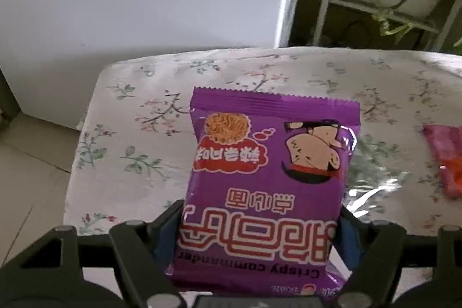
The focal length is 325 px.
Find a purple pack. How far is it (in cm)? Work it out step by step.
Location: (269, 182)
Edges: (188, 183), (341, 203)
Span in the image = √((341 − 188)² + (203 − 183)²) = 154 px
Physical span ≈ 6.5 cm
Depth = focal length × physical span ÷ span in the image = 325 × 6.5 ÷ 154 = 13.7 cm
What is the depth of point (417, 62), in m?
0.376
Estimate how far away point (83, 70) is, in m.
0.425
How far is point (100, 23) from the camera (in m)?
0.354
